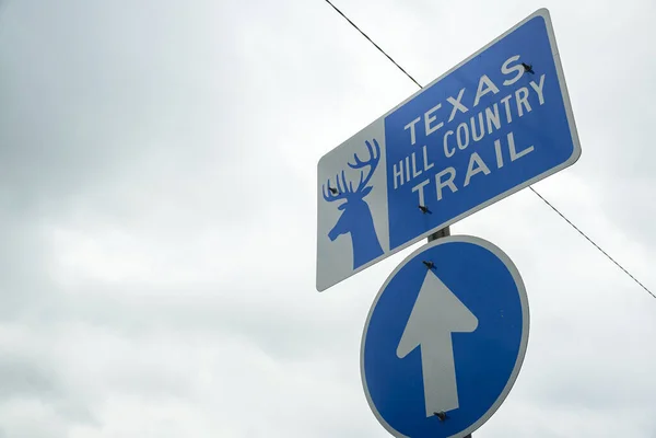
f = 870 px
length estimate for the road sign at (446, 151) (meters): 0.90
